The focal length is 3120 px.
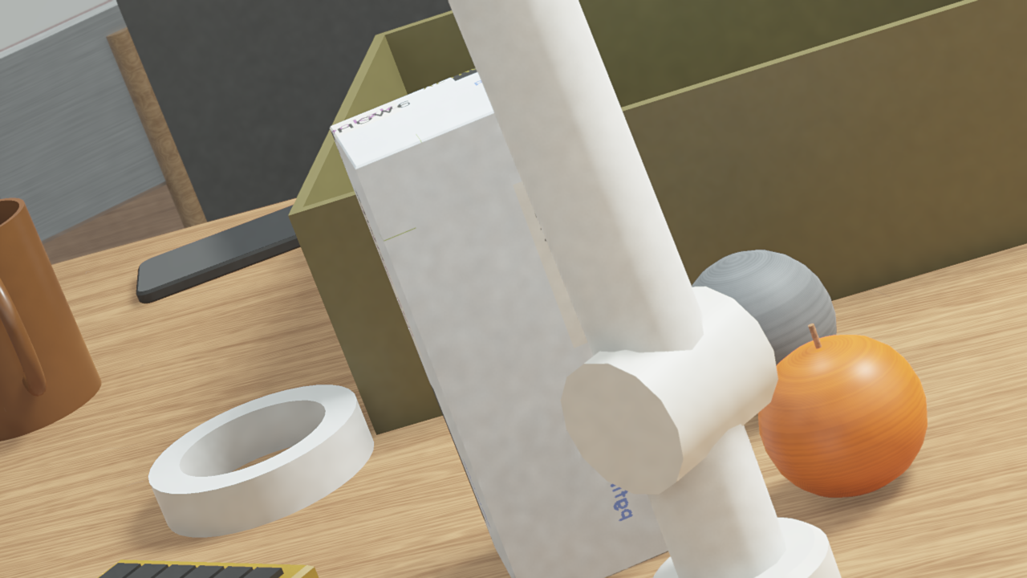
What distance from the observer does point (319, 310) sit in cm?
174.2

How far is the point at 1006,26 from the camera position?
1422 millimetres

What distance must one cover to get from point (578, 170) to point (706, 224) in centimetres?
37.9

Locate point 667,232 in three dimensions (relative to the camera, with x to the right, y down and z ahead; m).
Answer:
(0.056, -0.020, 1.124)

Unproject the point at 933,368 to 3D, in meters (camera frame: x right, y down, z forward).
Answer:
(0.183, 0.034, 1.361)

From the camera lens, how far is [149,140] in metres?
3.242

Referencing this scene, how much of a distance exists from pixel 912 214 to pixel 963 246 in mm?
28

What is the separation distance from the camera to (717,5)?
1.735 m

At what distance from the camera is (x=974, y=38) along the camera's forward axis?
4.675 ft

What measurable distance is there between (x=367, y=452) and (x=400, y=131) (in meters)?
0.299

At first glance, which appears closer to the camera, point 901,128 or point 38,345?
point 901,128

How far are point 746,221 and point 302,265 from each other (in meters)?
0.434

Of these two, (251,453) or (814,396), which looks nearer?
(814,396)

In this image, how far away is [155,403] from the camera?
1.693 m

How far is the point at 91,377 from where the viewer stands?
1.744 meters

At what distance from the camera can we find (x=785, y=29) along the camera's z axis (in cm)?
173.6

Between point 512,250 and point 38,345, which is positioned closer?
point 512,250

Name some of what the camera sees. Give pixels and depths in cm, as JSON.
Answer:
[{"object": "phone", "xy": [216, 256], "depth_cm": 188.2}, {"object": "box", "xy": [491, 327], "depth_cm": 124.1}]
